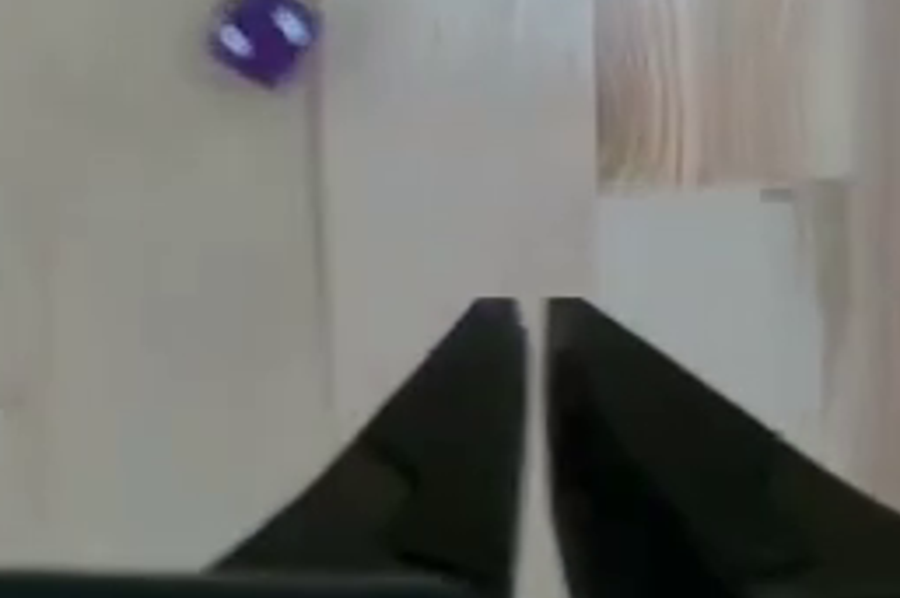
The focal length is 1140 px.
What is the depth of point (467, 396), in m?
0.081
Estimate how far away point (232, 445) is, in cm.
17.9
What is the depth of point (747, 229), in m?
0.187
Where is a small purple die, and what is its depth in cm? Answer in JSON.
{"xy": [264, 33], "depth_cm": 16.1}
